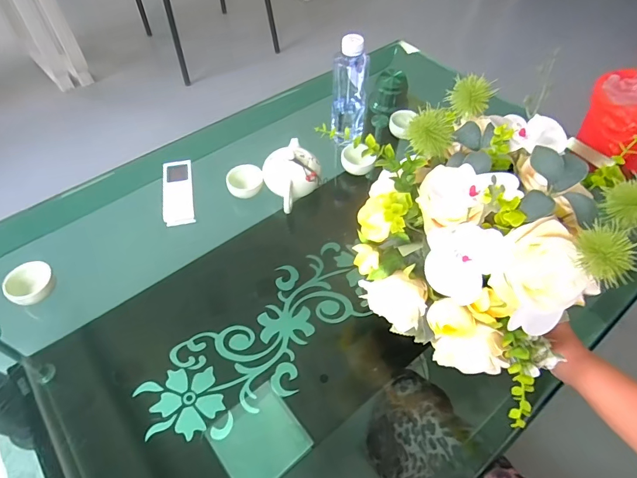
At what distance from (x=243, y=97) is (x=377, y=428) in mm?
1496

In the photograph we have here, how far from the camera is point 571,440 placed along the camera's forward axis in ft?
2.427

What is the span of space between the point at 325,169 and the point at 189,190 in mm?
228

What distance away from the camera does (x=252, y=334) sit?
688 millimetres

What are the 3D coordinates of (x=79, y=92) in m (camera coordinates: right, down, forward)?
(-1.006, -0.617, 1.700)

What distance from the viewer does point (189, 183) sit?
2.143 ft

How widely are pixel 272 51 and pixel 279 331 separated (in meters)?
1.641

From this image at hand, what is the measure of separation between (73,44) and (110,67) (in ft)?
0.586

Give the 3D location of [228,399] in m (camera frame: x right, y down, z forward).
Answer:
(-0.139, 0.250, 0.626)

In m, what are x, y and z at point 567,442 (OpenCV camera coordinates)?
(0.460, 0.376, 0.747)

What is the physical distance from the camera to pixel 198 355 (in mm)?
667

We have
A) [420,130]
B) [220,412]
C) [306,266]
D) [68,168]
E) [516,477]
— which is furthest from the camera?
[68,168]

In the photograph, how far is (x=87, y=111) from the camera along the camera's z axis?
5.735 ft

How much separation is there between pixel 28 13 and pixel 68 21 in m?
0.125

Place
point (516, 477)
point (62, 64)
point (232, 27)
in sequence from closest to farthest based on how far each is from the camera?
1. point (516, 477)
2. point (62, 64)
3. point (232, 27)

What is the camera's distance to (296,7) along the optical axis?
2204mm

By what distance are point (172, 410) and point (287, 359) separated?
0.620 ft

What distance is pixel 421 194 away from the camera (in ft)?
1.318

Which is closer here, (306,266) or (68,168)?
(306,266)

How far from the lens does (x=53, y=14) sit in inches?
57.93

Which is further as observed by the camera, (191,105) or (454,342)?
(191,105)

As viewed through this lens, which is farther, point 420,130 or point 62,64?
point 62,64

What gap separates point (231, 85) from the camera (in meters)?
1.786
